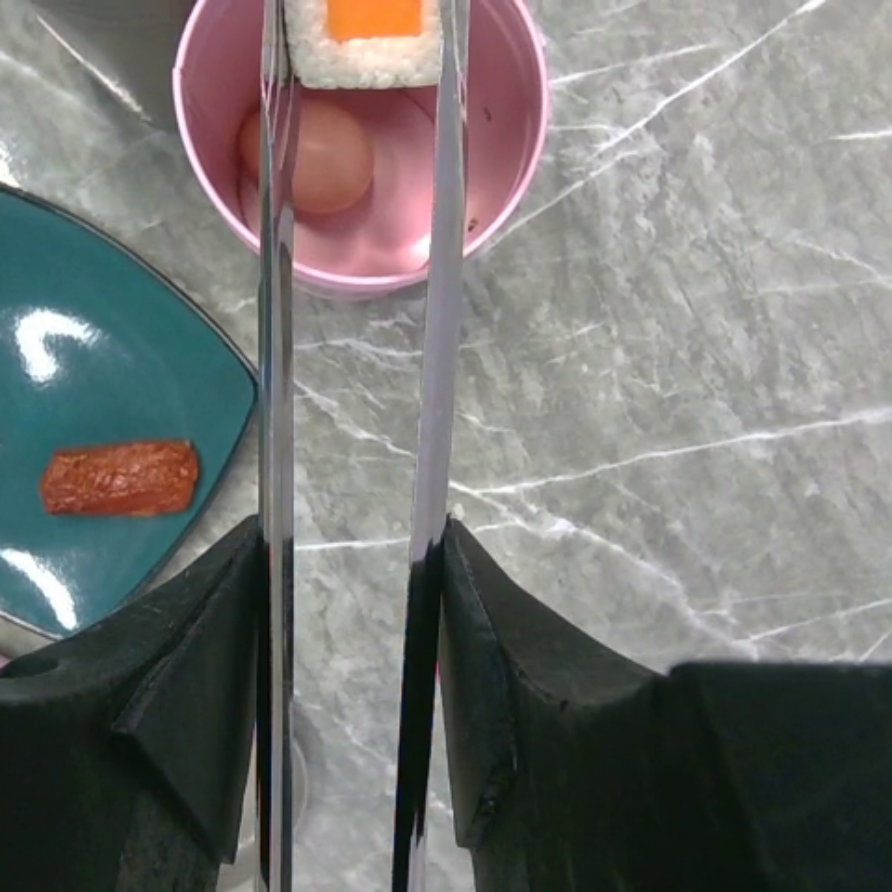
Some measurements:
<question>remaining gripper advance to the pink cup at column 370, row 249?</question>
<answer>About 21.7 cm.</answer>
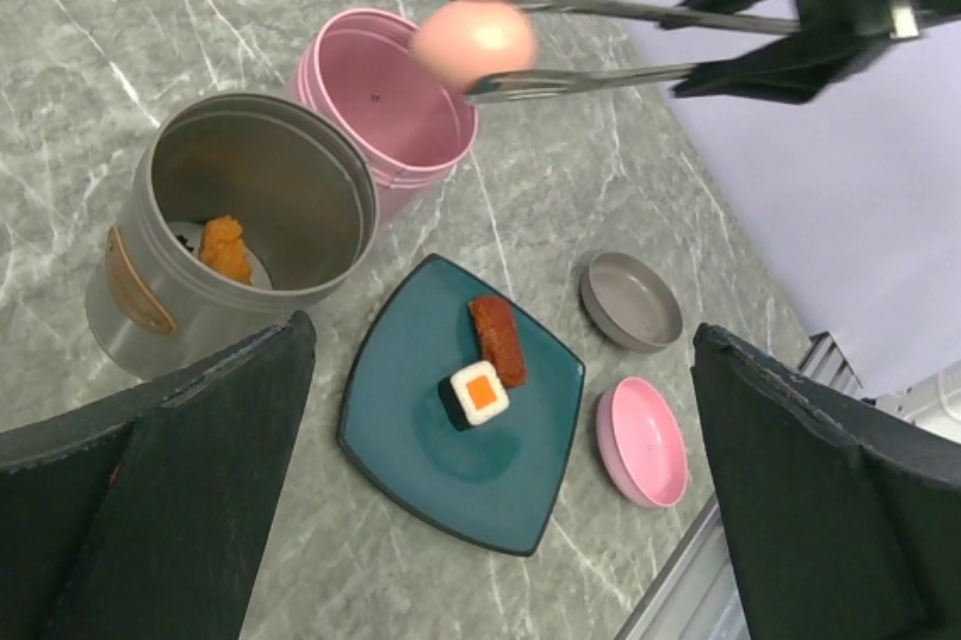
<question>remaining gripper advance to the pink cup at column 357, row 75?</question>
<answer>About 28.7 cm.</answer>
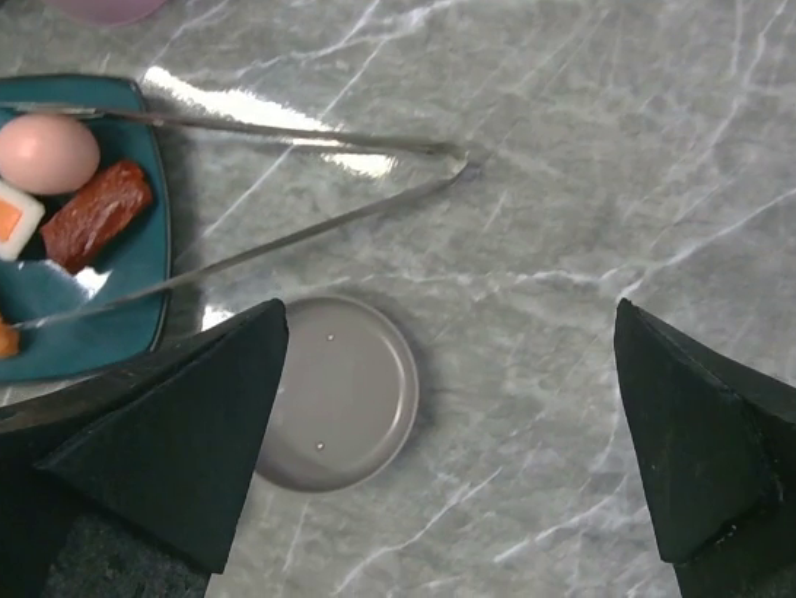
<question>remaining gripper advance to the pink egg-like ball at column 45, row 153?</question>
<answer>About 16.0 cm.</answer>
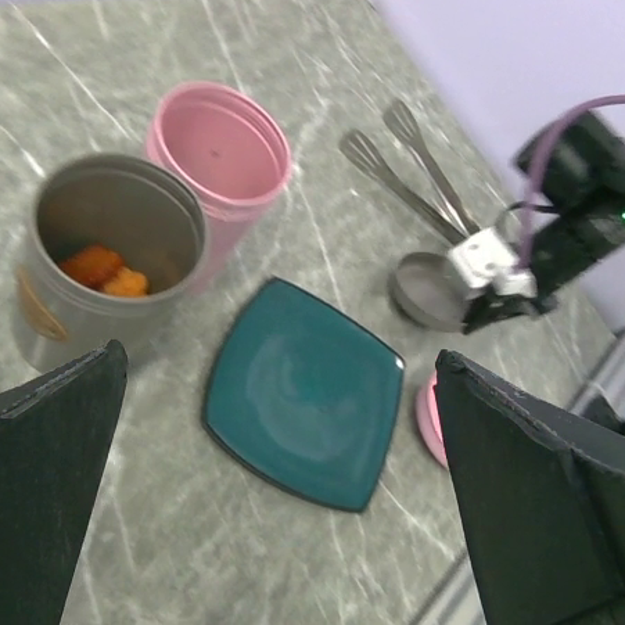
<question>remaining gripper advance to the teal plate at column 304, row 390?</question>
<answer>About 17.0 cm.</answer>
